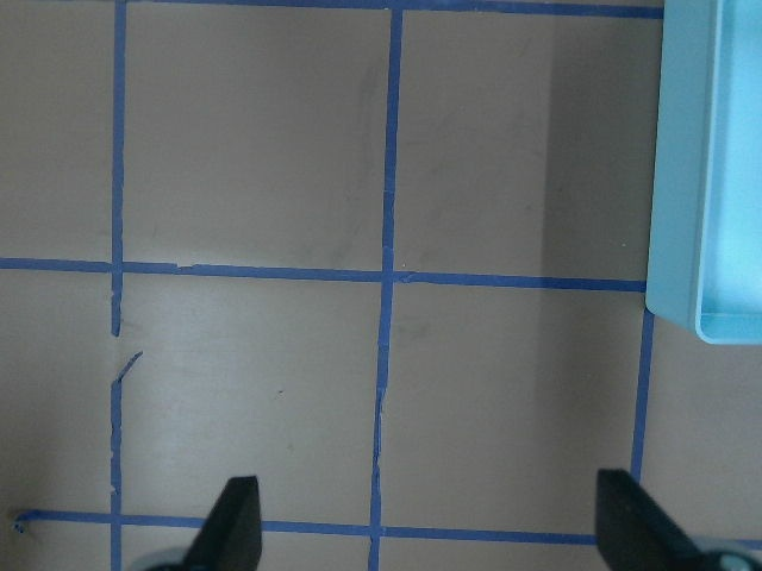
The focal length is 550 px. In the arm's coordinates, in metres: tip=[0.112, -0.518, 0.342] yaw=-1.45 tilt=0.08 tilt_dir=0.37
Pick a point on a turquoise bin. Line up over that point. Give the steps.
Turquoise bin: at (705, 196)
Going straight down, the gripper lands at: (405, 341)
Gap right in the picture ≈ 0.217 m
Gap up in the picture ≈ 0.116 m
Picture right, in the arm's axes = (cos(yaw), sin(yaw)) = (cos(-1.45), sin(-1.45)) = (0.121, -0.993)
Picture up, in the arm's axes = (-sin(yaw), cos(yaw)) = (0.993, 0.121)
Move = gap right × picture right + gap up × picture up = 0.217 × (0.121, -0.993) + 0.116 × (0.993, 0.121) = (0.141, -0.201) m
New position = tip + move = (0.112, -0.518) + (0.141, -0.201) = (0.253, -0.719) m
Distance to move = √(0.141² + (-0.201)²) = 0.246 m
Lined up already (within 0.02 m)? 0.246 ≥ 0.02, so no
